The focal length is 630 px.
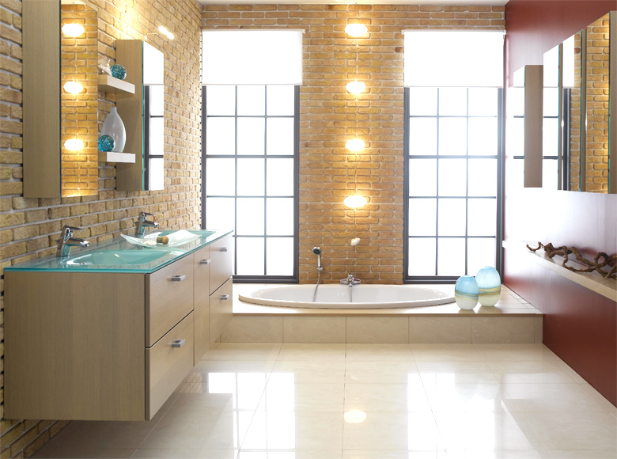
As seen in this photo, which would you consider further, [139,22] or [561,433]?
[139,22]

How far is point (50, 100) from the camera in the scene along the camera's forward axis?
2.93 m

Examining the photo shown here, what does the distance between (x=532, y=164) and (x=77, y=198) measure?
3224mm

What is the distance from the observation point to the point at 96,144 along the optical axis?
340 centimetres

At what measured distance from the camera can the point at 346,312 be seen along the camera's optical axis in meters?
5.22

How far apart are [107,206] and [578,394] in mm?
3155

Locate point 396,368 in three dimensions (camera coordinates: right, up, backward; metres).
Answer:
(0.63, -0.99, -4.48)

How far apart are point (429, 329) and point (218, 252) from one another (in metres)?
1.92

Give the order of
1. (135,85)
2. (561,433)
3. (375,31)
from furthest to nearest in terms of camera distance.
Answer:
(375,31), (135,85), (561,433)

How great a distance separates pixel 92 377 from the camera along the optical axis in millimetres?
2791

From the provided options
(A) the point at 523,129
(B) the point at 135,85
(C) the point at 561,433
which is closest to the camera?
(C) the point at 561,433

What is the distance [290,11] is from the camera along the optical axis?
20.5 feet

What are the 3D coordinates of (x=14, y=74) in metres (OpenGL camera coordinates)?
(-1.33, 0.70, -2.85)

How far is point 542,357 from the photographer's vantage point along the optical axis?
4.77 m

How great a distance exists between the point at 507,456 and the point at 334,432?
2.89ft

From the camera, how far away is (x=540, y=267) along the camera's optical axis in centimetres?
519

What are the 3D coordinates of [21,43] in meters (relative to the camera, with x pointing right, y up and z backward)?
(-1.32, 0.85, -2.89)

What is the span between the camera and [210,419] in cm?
356

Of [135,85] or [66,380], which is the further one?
[135,85]

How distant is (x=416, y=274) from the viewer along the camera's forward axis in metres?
6.66

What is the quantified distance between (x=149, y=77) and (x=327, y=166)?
256 cm

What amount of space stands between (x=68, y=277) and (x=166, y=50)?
287 cm

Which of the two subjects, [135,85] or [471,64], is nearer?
[135,85]
